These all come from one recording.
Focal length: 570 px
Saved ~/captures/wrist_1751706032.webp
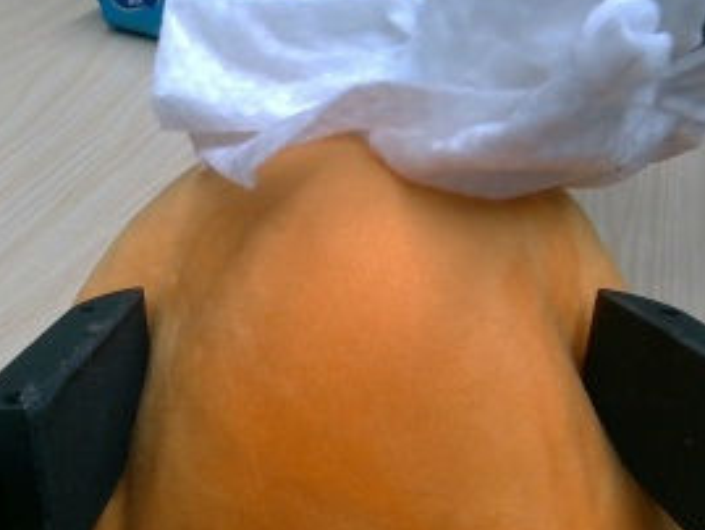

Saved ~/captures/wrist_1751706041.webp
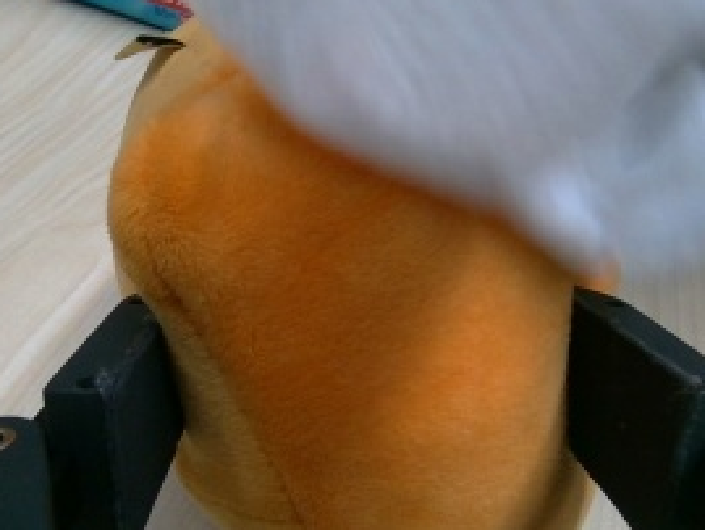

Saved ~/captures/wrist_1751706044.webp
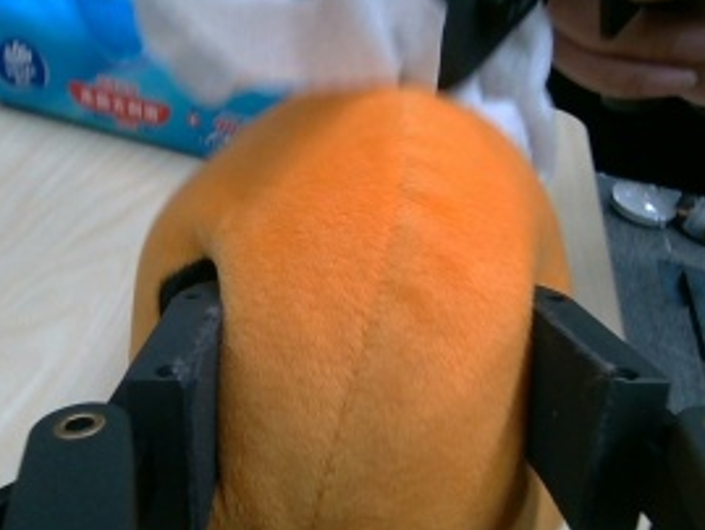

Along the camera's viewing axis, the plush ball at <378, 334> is 8 centimeters out.
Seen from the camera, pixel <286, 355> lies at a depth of 8 centimeters.
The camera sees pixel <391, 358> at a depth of 8 centimeters.
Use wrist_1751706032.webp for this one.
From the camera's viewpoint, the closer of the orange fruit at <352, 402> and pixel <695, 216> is the orange fruit at <352, 402>.
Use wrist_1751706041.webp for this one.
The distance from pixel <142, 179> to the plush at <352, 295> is 3 centimeters.
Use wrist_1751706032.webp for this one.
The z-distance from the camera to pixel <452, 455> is 8 centimeters.
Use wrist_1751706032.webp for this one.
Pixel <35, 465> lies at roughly 6 centimeters from the camera.
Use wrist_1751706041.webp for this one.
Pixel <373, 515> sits 8 centimeters from the camera.
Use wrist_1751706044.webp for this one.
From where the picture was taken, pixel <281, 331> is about 8 centimeters away.
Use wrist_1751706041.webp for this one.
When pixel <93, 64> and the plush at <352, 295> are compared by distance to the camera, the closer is the plush at <352, 295>.
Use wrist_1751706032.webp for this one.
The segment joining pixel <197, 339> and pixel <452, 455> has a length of 4 centimeters.
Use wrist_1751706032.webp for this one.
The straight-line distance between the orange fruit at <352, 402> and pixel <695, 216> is 24 centimeters.
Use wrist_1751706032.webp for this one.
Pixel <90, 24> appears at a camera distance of 35 centimeters.
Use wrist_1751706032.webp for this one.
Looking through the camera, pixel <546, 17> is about 9 centimeters away.
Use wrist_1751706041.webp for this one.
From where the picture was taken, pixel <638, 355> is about 8 centimeters away.
